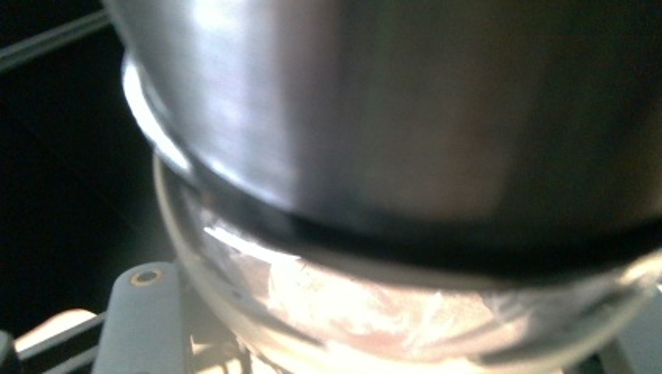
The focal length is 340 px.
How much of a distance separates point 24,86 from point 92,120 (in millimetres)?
170

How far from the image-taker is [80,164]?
84.4cm

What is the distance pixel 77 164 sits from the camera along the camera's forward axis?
843 millimetres

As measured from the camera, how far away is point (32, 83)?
2.696 ft

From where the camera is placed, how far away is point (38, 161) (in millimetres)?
823

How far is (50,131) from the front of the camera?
82.6cm

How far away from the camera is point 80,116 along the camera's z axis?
837mm

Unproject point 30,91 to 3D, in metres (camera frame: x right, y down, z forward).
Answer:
(-0.729, -0.233, 0.820)

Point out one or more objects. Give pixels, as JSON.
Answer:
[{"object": "jar", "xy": [375, 312]}]

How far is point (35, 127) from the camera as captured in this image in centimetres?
81.9

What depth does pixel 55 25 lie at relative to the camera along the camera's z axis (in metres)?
0.87

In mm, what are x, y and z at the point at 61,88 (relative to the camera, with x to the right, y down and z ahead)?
(-664, -244, 831)
